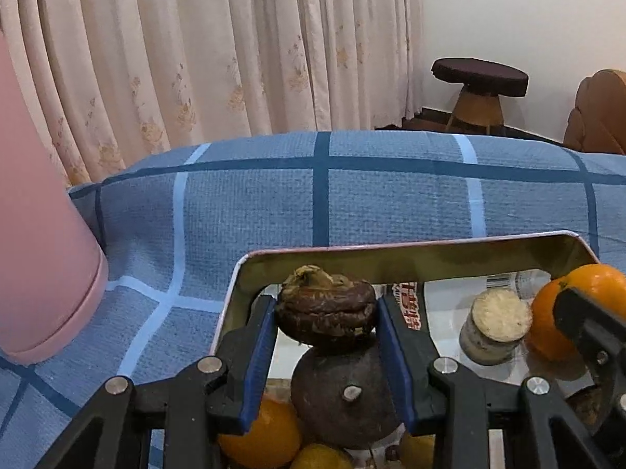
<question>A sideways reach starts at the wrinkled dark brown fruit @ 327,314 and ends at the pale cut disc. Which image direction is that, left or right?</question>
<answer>Right</answer>
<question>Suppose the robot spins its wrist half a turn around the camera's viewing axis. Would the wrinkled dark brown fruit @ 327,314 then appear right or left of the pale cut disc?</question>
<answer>Right</answer>
